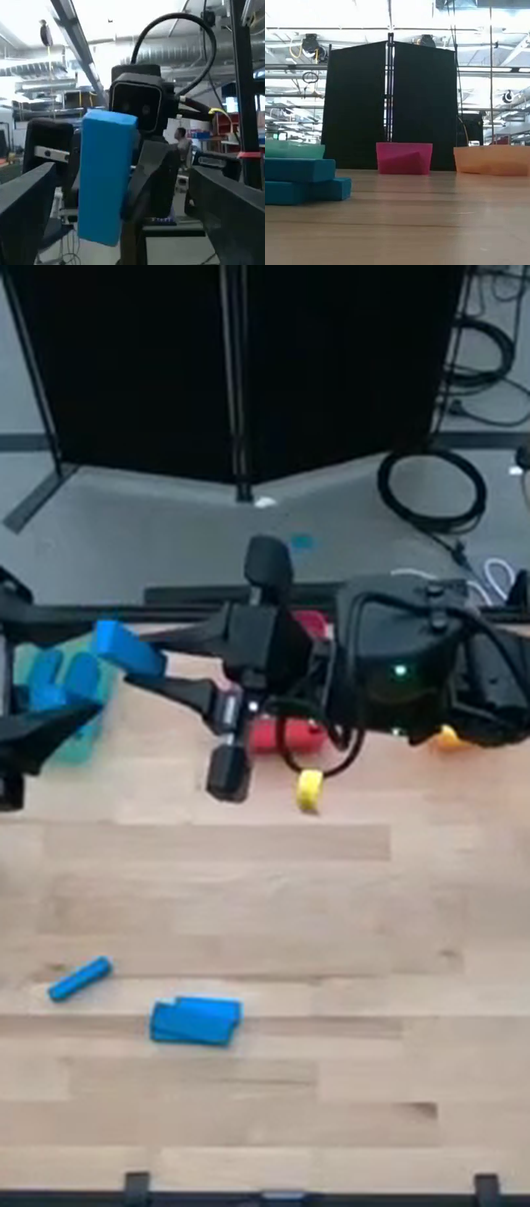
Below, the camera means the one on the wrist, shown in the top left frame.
**what in-plane offset gets the end effector aligned with the block at column 107, row 177 in the wrist cam view**
9 millimetres left; 5 millimetres down

**How far must I push the gripper forward so the fingertips line up with the block at column 107, row 177?**
8 millimetres

